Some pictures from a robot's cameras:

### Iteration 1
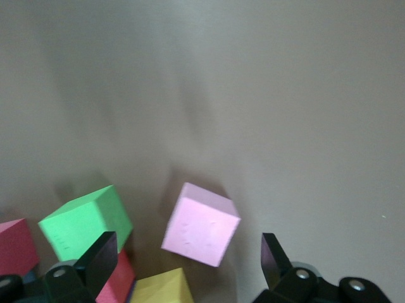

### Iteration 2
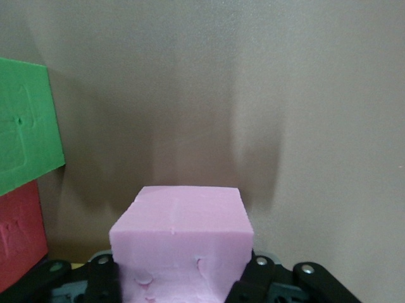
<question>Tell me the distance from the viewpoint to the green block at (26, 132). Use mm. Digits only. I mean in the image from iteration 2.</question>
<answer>126</answer>
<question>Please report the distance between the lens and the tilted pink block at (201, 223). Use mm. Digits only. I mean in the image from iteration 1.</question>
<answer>249</answer>
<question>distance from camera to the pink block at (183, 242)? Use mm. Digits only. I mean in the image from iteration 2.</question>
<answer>103</answer>
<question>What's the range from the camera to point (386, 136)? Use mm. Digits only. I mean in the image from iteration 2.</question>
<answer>152</answer>
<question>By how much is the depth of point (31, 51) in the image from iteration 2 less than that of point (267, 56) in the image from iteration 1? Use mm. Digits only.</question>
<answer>142</answer>
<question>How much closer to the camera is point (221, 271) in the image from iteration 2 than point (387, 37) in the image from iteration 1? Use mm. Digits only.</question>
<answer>181</answer>
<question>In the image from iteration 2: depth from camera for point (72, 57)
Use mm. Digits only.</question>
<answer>143</answer>
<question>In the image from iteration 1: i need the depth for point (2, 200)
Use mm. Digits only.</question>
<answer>298</answer>
